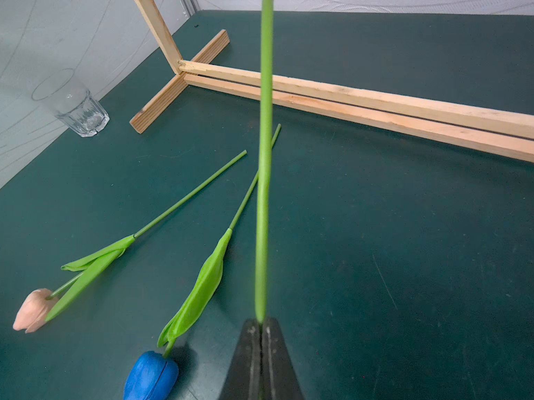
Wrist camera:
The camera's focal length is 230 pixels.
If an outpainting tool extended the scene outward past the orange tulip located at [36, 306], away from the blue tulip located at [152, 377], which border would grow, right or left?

left

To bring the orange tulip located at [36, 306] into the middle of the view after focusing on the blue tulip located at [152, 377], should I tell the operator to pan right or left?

left

